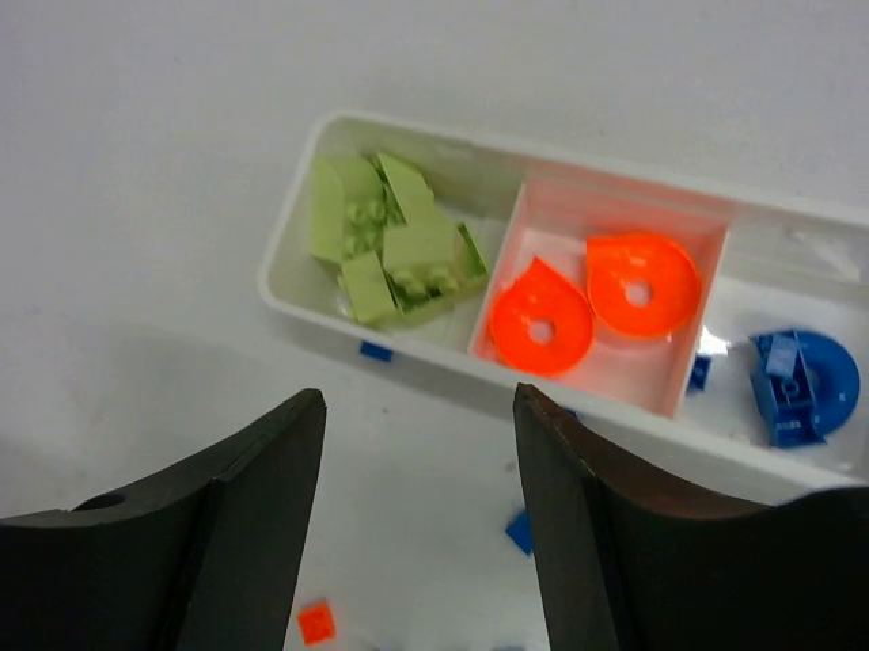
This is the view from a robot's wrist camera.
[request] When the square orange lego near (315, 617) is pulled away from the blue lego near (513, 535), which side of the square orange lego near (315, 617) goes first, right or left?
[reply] left
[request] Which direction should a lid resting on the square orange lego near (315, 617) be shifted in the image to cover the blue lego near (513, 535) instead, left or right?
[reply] right
